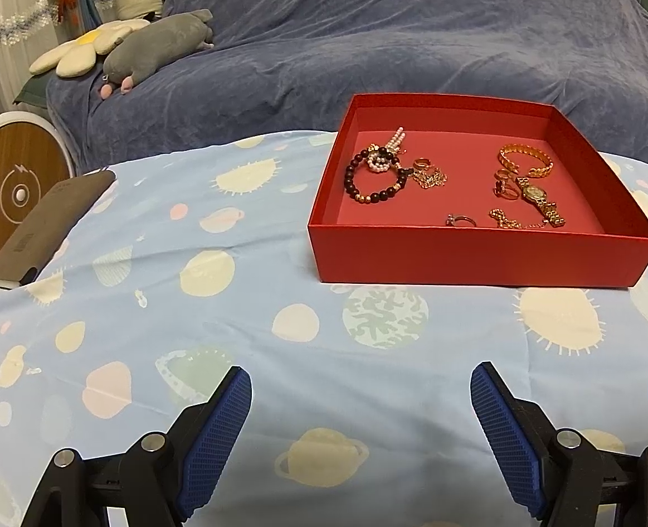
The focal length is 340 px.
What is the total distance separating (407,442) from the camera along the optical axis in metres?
0.152

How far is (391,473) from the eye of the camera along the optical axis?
14.2 centimetres

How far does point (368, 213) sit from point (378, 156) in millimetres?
79

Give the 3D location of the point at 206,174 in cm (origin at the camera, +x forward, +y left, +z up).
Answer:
(36.3, 13.2, 9.9)

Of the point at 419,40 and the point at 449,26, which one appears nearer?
the point at 419,40

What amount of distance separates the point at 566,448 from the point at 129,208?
414 millimetres

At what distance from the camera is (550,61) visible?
0.664 metres

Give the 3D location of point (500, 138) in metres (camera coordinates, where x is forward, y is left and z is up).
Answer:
(0.349, -0.203, 0.151)

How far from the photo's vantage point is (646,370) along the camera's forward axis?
142 mm

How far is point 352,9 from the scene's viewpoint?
2.971 feet

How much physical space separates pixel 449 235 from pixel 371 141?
0.221 metres

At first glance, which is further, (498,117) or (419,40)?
(419,40)

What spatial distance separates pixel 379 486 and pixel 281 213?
222 millimetres

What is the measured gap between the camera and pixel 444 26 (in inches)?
33.25

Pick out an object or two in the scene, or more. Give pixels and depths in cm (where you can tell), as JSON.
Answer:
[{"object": "dark beaded bracelet", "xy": [362, 180]}, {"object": "pale blue planet-print cloth", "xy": [306, 309], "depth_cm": 22.1}, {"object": "blue-draped sofa", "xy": [407, 19], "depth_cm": 87.7}, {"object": "shallow red box", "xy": [485, 253], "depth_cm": 19.1}, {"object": "dark flat case", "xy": [50, 231]}]

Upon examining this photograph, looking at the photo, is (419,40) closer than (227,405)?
No

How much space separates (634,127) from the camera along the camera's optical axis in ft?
1.888

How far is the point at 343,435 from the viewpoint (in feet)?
0.525
